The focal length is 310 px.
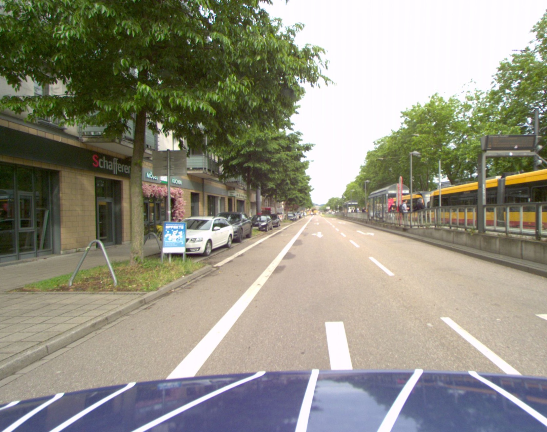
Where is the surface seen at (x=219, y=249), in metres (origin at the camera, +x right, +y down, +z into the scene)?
(-2.11, 1.38, 13.15)

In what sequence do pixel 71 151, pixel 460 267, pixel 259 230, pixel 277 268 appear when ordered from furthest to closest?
pixel 259 230 > pixel 71 151 > pixel 277 268 > pixel 460 267

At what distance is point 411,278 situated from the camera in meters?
6.97

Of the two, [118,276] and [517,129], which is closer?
[118,276]

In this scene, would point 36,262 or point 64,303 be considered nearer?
point 64,303

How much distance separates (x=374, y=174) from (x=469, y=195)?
50963mm

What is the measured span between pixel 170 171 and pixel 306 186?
137ft

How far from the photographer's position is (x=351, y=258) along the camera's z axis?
10619 millimetres

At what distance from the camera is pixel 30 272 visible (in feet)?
31.1

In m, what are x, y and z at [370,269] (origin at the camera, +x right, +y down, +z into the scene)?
(2.89, 1.55, 8.61)

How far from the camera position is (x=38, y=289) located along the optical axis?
7.22m

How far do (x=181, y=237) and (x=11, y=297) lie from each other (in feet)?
12.0

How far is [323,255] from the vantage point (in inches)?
462

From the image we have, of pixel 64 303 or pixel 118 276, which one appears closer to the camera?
pixel 64 303

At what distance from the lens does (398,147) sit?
45.7 m

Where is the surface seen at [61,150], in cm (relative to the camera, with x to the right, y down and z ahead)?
(-720, -227, 1181)

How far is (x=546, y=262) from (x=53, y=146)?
14863mm

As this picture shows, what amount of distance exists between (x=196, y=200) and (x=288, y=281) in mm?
18383

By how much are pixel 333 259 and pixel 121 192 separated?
10.4 metres

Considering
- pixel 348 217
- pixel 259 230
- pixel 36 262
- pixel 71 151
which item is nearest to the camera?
pixel 36 262

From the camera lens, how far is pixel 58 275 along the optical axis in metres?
9.10

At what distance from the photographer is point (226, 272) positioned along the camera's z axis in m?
9.35

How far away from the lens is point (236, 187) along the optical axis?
33771mm
